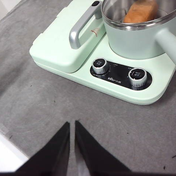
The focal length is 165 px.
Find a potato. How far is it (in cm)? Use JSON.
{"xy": [140, 12], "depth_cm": 31.5}
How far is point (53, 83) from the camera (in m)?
0.479
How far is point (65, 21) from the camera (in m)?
0.472
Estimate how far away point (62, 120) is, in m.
0.400
